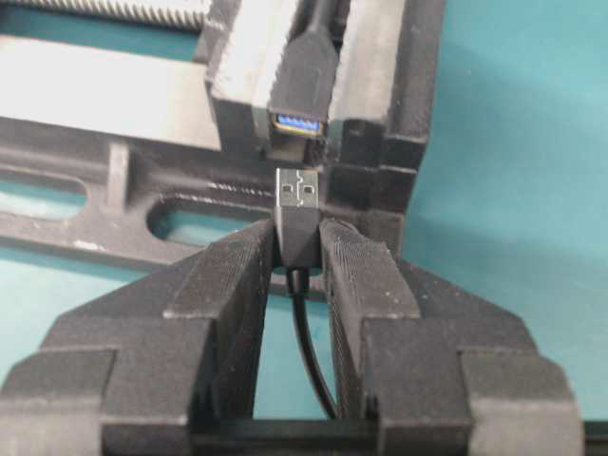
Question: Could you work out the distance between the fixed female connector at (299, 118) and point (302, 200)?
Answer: 27 millimetres

